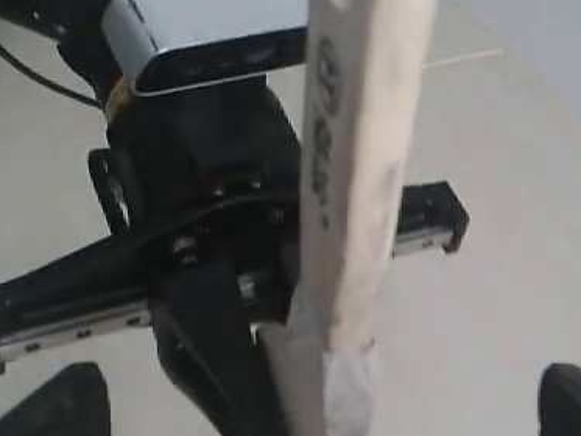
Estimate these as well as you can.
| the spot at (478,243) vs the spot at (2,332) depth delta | 452 mm |
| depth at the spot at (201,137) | 218 mm |
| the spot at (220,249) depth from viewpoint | 201 mm |
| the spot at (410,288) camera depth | 605 mm |
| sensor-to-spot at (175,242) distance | 197 mm |
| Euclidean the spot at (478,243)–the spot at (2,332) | 506 mm |
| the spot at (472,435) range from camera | 494 mm |
